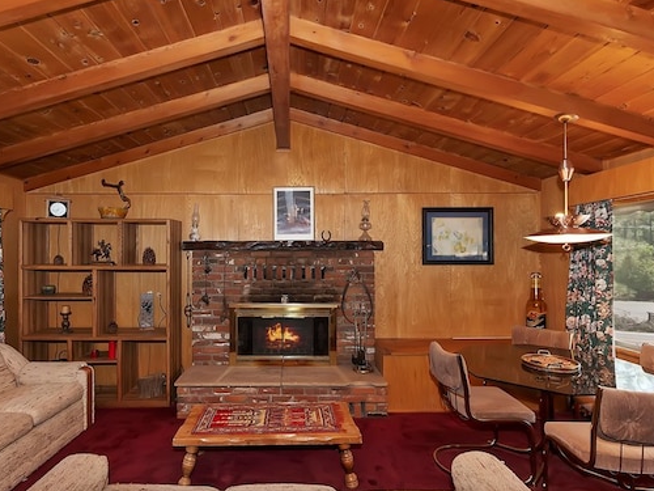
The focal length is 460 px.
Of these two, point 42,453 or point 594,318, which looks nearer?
point 42,453

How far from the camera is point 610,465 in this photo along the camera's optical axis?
251cm

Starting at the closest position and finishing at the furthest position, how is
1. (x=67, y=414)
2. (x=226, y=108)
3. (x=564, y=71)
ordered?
(x=564, y=71) < (x=67, y=414) < (x=226, y=108)

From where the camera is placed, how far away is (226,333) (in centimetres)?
483

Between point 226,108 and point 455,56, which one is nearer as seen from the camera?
point 455,56

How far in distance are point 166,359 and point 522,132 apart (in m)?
4.04

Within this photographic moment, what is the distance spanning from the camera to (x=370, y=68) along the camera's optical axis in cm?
336

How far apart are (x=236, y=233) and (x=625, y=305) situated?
374 centimetres

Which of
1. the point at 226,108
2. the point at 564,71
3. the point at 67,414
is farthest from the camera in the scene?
the point at 226,108

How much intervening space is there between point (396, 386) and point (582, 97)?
2.86 metres

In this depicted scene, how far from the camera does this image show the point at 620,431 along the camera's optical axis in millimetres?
2384

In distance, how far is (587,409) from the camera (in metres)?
3.72

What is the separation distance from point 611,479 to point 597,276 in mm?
1576

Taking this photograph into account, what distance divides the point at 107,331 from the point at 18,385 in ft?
3.47

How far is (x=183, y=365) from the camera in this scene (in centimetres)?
495

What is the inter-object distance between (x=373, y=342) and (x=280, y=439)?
2.24 meters

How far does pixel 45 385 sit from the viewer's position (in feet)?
12.0

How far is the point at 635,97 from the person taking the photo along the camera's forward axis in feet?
9.59

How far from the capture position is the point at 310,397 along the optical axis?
4257mm

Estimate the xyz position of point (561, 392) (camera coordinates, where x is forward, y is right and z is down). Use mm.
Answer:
(2578, 1261, 791)

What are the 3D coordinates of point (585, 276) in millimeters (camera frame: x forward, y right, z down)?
(4132, 2214, 271)

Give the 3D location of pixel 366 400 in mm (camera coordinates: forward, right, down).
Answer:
(4299, 361, 1429)

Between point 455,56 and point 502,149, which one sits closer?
point 455,56
